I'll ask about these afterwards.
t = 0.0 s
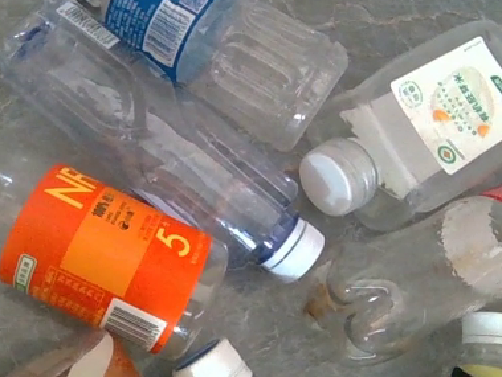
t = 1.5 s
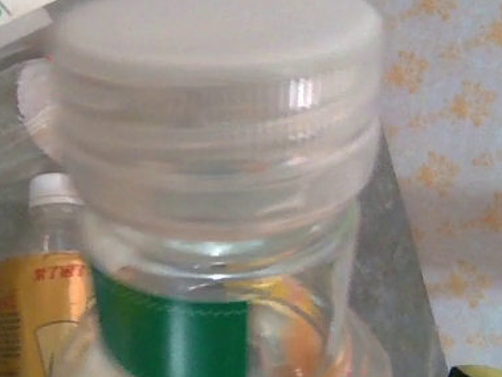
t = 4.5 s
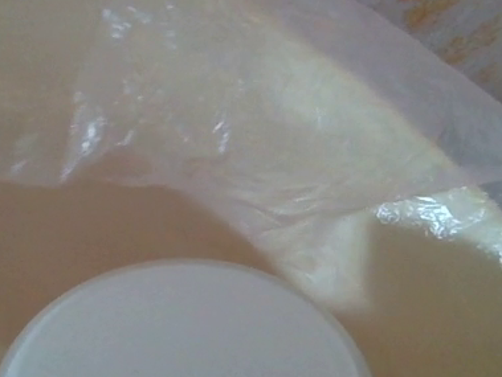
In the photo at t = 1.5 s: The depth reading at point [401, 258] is 643 mm.
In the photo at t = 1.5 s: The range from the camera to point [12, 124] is 243 mm.
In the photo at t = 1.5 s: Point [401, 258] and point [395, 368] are 134 mm apart.
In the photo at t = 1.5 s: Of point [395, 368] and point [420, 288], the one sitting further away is point [420, 288].
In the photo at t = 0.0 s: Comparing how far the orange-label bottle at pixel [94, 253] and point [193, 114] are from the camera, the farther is point [193, 114].
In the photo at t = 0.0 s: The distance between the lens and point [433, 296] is 273 mm.
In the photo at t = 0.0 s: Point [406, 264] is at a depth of 275 mm.
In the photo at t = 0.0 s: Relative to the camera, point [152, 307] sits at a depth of 202 mm.
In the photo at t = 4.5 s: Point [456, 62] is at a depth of 354 mm.
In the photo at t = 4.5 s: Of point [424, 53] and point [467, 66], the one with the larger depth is point [467, 66].
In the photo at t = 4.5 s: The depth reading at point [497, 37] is 344 mm.
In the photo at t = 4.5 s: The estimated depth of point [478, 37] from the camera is 329 mm.
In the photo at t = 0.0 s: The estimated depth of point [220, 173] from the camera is 245 mm.
